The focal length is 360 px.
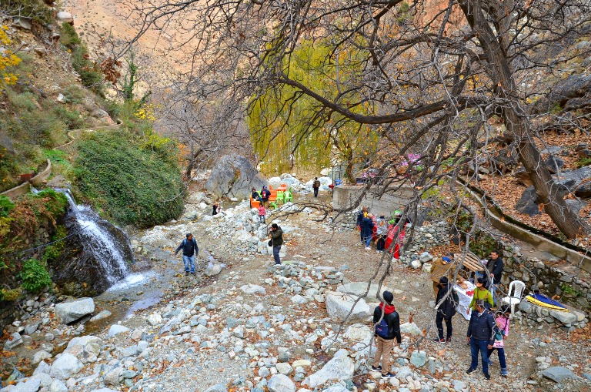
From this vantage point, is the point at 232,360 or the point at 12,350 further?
the point at 12,350

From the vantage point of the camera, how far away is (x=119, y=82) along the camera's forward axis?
23.0 meters

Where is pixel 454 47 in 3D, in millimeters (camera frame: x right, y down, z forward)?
(2193, -2049, 4988)

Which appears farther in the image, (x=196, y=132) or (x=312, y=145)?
(x=312, y=145)

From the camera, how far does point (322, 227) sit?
12.9 meters

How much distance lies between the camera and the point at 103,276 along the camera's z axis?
31.9ft

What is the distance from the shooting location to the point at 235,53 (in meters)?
4.57

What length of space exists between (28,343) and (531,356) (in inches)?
358

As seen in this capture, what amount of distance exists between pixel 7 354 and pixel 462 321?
8473 millimetres

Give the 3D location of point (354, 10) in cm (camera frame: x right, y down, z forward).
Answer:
(93, -292, 570)

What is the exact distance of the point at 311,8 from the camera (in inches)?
210

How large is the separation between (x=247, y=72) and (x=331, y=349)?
14.4ft

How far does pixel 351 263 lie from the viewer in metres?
9.85

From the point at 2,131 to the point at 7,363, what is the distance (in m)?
7.97

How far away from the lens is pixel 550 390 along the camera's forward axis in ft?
15.6

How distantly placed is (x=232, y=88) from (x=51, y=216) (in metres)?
7.44

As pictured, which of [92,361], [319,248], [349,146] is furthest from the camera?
[349,146]

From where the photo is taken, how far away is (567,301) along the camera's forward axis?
21.0 ft

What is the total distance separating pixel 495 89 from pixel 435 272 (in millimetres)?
4218

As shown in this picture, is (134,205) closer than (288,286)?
No

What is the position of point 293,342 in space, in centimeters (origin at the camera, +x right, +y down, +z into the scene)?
(-3, 246, 609)

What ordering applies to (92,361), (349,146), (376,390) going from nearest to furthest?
(376,390) < (92,361) < (349,146)

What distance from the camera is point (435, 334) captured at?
6262 millimetres
